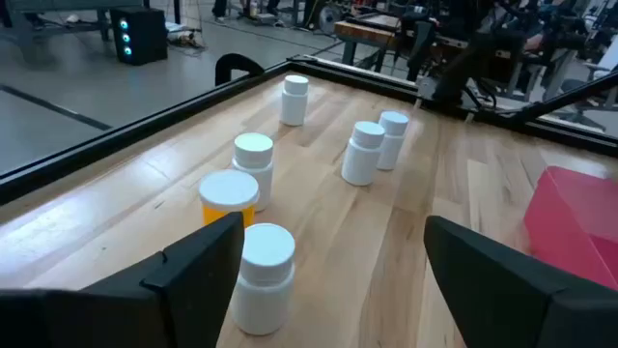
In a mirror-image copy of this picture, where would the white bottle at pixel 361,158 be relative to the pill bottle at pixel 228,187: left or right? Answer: left
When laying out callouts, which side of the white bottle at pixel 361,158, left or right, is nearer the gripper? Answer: left
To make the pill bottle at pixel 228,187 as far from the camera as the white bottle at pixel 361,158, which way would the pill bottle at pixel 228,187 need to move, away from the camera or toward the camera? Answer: away from the camera
